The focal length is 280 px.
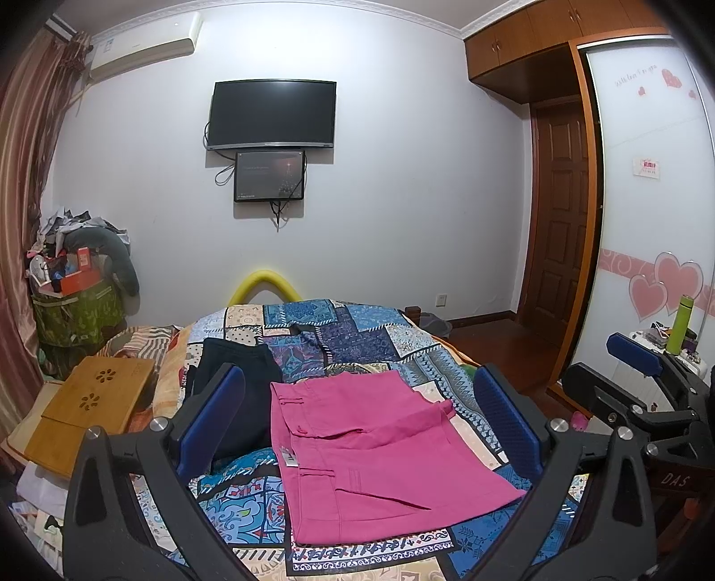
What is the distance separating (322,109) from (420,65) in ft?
2.836

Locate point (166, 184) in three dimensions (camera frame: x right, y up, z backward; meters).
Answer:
(-1.142, 0.607, -1.251)

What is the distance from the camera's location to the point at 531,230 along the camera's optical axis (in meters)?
2.024

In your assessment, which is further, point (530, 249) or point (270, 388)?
point (530, 249)

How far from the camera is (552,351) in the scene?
1709mm

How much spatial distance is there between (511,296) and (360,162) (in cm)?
183.5

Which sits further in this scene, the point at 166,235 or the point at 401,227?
the point at 401,227

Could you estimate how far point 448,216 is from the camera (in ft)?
6.133

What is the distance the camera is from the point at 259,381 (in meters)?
0.553

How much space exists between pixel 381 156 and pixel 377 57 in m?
0.756

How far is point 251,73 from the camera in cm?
119.6

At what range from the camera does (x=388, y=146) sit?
1.593m

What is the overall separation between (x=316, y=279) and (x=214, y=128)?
1127mm

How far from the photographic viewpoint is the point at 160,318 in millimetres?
1450

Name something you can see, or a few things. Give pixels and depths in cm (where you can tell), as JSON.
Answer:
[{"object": "dark garment", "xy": [237, 362]}, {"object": "pink pants", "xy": [376, 452], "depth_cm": 40.0}, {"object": "patchwork bedspread", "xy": [358, 340], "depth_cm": 83.3}]

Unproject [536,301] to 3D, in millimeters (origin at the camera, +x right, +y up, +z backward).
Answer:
(1530, -126, -2021)

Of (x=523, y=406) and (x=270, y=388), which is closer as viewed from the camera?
(x=523, y=406)

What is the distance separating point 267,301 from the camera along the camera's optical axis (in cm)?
163.8
